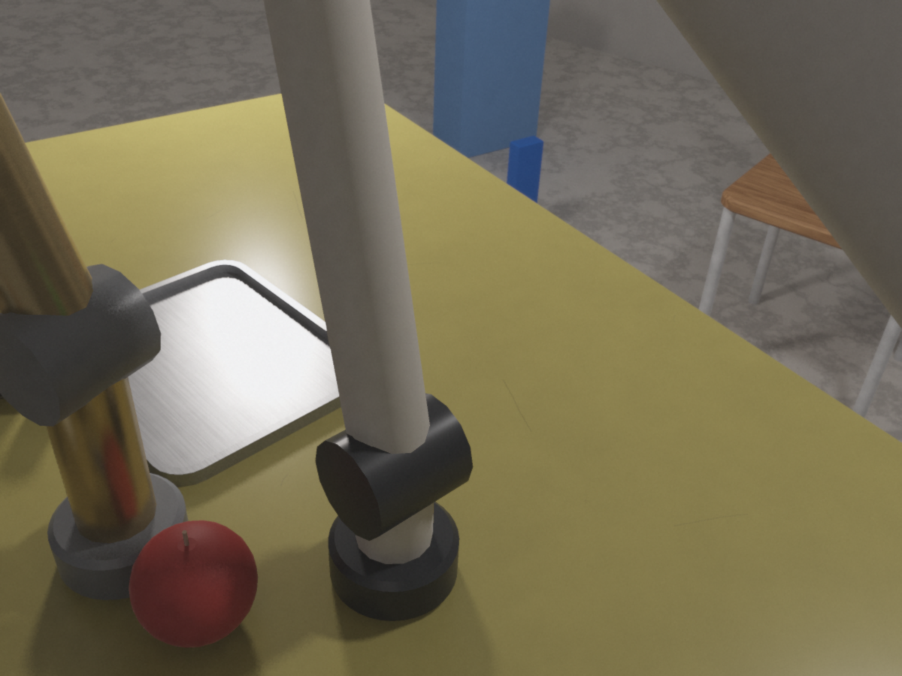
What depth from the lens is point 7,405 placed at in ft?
2.215

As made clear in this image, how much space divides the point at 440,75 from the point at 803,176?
295.4 cm

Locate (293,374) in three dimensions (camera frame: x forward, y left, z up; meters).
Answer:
(0.714, 0.126, -0.029)

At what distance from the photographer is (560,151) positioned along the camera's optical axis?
3.123m

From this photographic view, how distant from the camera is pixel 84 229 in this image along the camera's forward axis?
0.891 metres

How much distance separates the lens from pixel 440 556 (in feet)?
1.740

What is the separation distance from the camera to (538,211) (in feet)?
3.144

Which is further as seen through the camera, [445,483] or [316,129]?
[445,483]

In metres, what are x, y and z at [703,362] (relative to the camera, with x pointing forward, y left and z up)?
(0.753, -0.213, -0.021)

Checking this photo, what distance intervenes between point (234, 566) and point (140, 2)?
4.435 metres

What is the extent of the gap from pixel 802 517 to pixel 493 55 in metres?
2.494

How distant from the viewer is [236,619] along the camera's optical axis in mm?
496

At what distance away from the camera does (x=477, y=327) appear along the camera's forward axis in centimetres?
78.1

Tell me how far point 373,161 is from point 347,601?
0.269 meters

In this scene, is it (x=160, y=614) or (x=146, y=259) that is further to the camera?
(x=146, y=259)

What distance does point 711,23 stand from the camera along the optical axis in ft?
0.464

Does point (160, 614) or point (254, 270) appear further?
point (254, 270)

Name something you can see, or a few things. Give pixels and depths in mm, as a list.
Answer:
- tray (228,372): 713 mm
